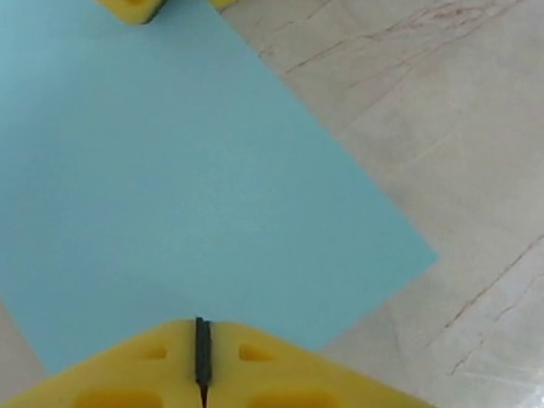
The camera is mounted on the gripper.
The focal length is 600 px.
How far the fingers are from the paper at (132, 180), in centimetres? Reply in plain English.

I estimate 6.3 cm.

